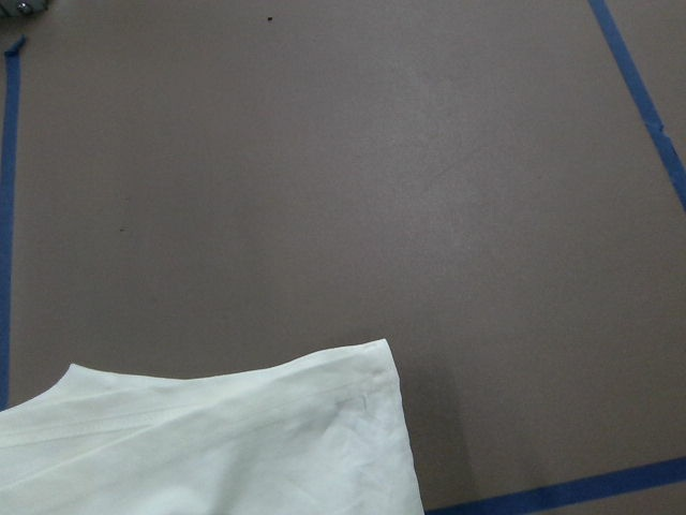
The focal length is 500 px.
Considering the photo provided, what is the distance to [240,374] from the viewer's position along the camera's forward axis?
0.265 metres

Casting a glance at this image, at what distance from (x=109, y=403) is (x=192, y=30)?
25.2cm

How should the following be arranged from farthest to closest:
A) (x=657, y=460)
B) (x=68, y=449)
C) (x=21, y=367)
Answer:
1. (x=21, y=367)
2. (x=68, y=449)
3. (x=657, y=460)

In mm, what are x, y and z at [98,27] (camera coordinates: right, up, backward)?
(-177, 164, -356)

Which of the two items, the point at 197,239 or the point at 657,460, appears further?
the point at 197,239

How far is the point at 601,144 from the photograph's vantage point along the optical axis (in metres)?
0.292

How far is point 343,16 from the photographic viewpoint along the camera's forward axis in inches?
13.37

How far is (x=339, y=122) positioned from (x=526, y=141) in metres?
0.114

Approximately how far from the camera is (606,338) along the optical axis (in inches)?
10.06

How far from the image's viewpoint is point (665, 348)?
9.90 inches

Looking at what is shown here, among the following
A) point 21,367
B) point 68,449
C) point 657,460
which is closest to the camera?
point 657,460

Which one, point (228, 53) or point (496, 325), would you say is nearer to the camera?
point (496, 325)

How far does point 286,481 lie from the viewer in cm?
24.2

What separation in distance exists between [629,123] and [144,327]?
0.307 metres

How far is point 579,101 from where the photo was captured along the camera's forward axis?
0.992 feet

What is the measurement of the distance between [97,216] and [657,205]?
329 millimetres

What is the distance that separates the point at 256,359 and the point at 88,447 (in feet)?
0.318

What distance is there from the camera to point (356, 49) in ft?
1.081

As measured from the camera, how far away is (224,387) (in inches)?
10.35

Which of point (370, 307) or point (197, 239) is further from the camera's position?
point (197, 239)

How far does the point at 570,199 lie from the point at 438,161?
78mm

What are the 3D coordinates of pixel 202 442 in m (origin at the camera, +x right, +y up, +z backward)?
(-0.073, -0.095, -0.253)

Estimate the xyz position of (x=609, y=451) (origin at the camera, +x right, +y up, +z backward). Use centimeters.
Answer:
(12.8, -9.4, -23.9)
